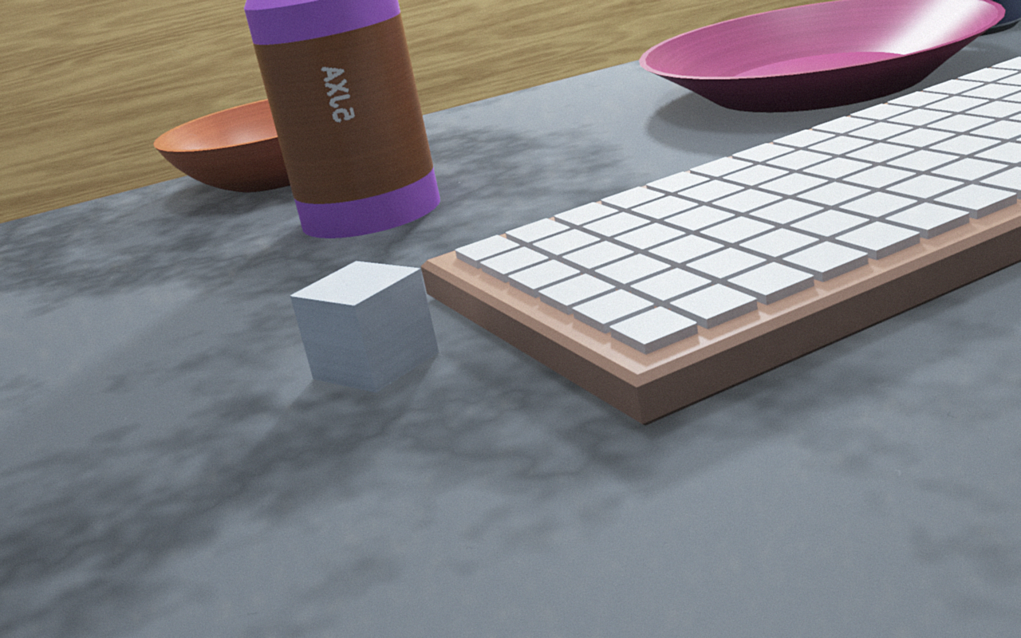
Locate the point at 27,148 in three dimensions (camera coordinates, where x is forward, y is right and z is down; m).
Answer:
(0.902, -0.381, -0.134)

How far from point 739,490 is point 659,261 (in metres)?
0.107

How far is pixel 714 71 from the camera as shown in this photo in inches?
23.53

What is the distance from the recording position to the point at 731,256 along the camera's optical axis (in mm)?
325

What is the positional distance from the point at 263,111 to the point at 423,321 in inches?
13.13

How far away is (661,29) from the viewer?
105.4 centimetres

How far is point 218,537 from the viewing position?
0.875 ft

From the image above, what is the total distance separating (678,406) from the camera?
0.916ft

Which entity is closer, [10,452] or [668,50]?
[10,452]

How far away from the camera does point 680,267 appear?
0.328 m

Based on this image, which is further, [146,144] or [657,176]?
[146,144]

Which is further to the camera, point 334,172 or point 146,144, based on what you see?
point 146,144

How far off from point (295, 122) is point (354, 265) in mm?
131

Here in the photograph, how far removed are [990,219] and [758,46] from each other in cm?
31.9

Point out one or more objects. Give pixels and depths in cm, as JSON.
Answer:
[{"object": "block", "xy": [365, 324], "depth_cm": 31.9}]

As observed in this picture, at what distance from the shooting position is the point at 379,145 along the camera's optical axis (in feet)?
1.503

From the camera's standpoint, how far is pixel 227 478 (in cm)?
29.3

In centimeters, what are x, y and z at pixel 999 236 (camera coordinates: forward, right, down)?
(31.7, 13.6, -2.3)
